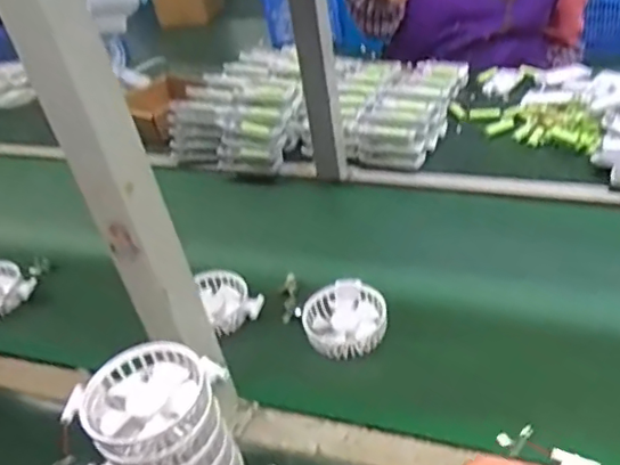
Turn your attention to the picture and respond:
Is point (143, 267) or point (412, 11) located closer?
point (143, 267)

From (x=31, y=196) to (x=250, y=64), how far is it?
0.534 meters

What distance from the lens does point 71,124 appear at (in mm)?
446

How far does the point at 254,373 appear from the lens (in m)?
0.701

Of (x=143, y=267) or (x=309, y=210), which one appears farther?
(x=309, y=210)

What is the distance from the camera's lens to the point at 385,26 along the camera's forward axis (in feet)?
4.173

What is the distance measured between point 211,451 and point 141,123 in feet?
2.089

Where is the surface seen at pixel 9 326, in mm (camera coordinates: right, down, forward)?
(-361, 114, 825)

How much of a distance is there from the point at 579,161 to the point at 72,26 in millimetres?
699

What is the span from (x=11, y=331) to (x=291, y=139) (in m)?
0.461

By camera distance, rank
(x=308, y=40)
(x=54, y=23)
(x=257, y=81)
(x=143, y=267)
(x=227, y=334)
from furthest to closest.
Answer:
(x=257, y=81) > (x=308, y=40) > (x=227, y=334) > (x=143, y=267) > (x=54, y=23)

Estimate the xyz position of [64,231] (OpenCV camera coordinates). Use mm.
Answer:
(-521, -2, 1447)

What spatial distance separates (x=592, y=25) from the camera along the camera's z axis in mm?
2575

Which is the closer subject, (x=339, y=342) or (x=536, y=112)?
(x=339, y=342)

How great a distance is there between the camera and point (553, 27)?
130.4 centimetres

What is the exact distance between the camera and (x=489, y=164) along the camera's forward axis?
946mm

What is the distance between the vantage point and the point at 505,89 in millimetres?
1077

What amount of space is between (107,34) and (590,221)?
2.909 ft

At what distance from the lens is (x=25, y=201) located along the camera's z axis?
134.3 cm

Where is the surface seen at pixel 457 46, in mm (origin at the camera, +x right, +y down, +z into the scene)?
(289, -363, 1245)

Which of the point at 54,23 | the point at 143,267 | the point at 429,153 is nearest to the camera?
the point at 54,23

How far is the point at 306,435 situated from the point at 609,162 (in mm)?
529

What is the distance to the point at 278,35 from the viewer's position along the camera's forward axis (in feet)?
4.152
